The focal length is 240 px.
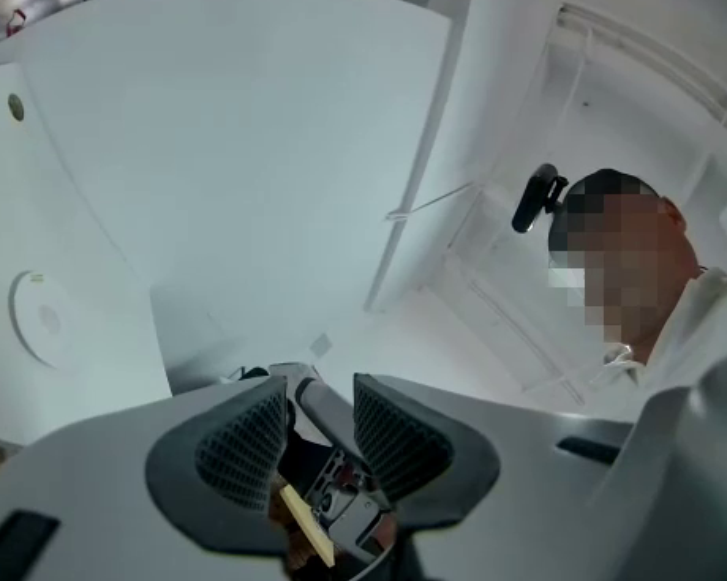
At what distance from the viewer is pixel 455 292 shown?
2.792m

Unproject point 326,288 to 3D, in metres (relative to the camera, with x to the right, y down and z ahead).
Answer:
(-0.258, -0.014, 1.652)

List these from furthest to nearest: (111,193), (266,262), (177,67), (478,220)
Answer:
(478,220) → (266,262) → (111,193) → (177,67)

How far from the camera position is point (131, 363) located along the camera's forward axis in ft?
1.371

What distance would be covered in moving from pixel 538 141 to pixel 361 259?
178.7 centimetres

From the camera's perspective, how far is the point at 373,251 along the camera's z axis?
1712 mm

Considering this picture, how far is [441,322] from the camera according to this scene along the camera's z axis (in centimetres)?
281.5

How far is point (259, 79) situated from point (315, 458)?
0.834 meters

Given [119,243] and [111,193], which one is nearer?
[111,193]

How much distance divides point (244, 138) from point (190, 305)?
0.788 m

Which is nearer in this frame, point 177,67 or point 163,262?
point 177,67

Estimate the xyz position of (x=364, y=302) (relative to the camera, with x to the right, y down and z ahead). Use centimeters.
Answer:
(0.9, 11.9, 238.2)

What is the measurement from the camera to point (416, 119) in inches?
38.87

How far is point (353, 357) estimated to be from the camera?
2422mm

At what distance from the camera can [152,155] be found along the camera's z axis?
0.426m

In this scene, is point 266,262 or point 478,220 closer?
point 266,262

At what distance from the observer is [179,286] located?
0.814 metres

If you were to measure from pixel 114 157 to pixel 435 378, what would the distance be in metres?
2.826

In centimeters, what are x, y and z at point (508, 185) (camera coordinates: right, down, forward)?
(135.8, -91.6, 193.3)

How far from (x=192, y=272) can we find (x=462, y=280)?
2589 mm

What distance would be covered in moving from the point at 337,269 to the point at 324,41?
48.64 inches

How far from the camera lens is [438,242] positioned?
90.17 inches

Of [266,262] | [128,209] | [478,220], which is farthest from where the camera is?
[478,220]
